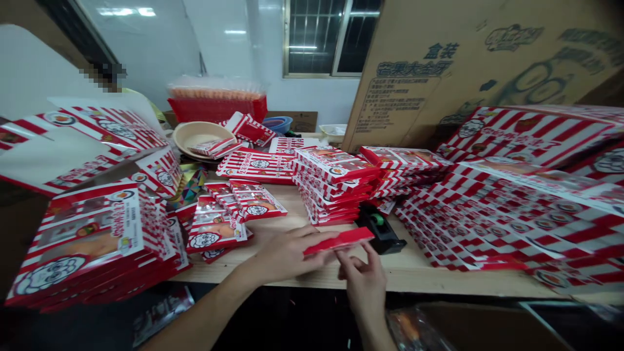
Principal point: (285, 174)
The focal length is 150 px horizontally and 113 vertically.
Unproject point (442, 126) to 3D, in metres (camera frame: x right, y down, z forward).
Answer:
(0.499, -0.204, 0.489)

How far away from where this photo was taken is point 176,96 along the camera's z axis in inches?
29.04

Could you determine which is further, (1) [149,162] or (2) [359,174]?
(1) [149,162]

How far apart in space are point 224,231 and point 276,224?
0.15 meters

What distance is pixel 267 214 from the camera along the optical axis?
1.442ft

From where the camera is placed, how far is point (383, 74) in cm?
36.3

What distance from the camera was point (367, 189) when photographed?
0.42 m

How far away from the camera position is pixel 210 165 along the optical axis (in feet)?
2.32

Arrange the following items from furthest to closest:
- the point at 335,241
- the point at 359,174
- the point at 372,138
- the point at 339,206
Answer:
the point at 372,138, the point at 339,206, the point at 359,174, the point at 335,241

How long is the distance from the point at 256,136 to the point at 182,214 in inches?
22.73

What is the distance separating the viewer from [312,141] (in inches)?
33.16

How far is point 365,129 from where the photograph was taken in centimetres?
47.4

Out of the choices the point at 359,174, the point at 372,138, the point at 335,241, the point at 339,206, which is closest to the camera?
the point at 335,241

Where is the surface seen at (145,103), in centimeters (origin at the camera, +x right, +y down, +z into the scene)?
(-103.4, -69.5, 112.7)

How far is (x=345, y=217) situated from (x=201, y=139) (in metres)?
0.73

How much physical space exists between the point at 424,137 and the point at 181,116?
1076mm

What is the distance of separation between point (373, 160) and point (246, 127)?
24.63 inches

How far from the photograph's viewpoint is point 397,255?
1.270ft

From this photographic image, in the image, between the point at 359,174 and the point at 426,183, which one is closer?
the point at 359,174

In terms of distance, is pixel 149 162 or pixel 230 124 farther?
pixel 230 124

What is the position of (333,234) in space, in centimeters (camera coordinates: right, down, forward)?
(7.4, 12.4, 24.0)

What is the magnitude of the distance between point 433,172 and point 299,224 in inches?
17.10

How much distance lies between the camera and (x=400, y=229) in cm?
46.7
